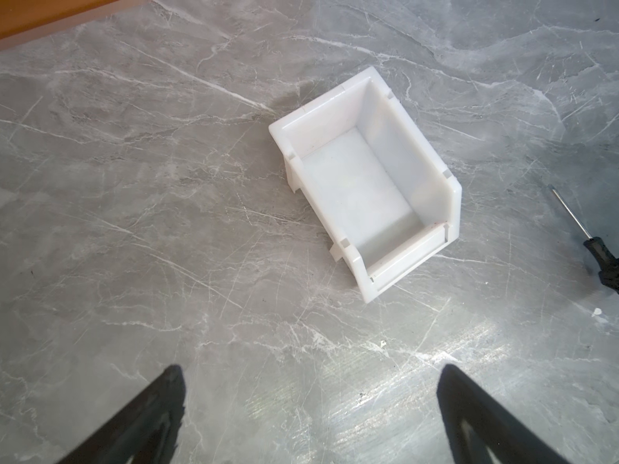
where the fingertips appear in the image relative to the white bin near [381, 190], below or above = below
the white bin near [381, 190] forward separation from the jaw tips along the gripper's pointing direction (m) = 0.241
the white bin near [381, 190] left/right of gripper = right
